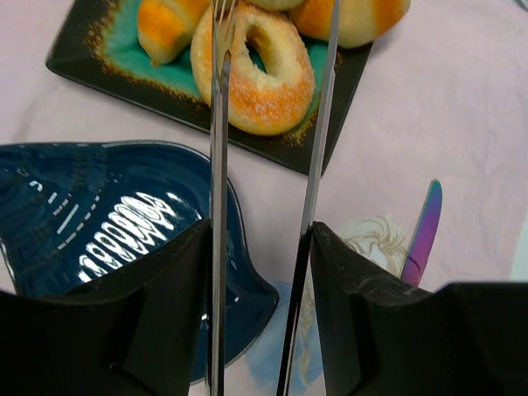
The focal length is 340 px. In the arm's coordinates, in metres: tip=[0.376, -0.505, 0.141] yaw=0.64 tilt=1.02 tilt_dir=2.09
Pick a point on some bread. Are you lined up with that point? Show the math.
Bread: pixel (176, 2)
Where the gripper would land if lowered straight down: (242, 229)
Gap right in the picture ~ -0.048 m
Gap up in the picture ~ 0.149 m
Picture right, in the arm's axes = (cos(yaw), sin(yaw)) = (cos(0.64), sin(0.64)) = (0.802, 0.597)
Picture up, in the arm's axes = (-sin(yaw), cos(yaw)) = (-0.597, 0.802)
Move = gap right * picture right + gap up * picture up = -0.048 * (0.802, 0.597) + 0.149 * (-0.597, 0.802) = (-0.127, 0.091) m
New position = tip + move = (0.376, -0.505) + (-0.127, 0.091) = (0.249, -0.414) m
Distance to move = sqrt((-0.127)**2 + 0.091**2) = 0.156 m
Lined up (within 0.02 m)? 0.156 >= 0.02, so no
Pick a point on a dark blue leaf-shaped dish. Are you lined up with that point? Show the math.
Dark blue leaf-shaped dish: pixel (88, 208)
Where the gripper would land if lowered straight down: (242, 229)
Gap right in the picture ~ -0.102 m
Gap up in the picture ~ 0.014 m
Picture right, in the arm's axes = (cos(yaw), sin(yaw)) = (cos(0.64), sin(0.64)) = (0.802, 0.597)
Picture up, in the arm's axes = (-sin(yaw), cos(yaw)) = (-0.597, 0.802)
Move = gap right * picture right + gap up * picture up = -0.102 * (0.802, 0.597) + 0.014 * (-0.597, 0.802) = (-0.090, -0.050) m
New position = tip + move = (0.376, -0.505) + (-0.090, -0.050) = (0.286, -0.555) m
Distance to move = sqrt((-0.090)**2 + (-0.050)**2) = 0.103 m
Lined up (within 0.02 m)? 0.103 >= 0.02, so no
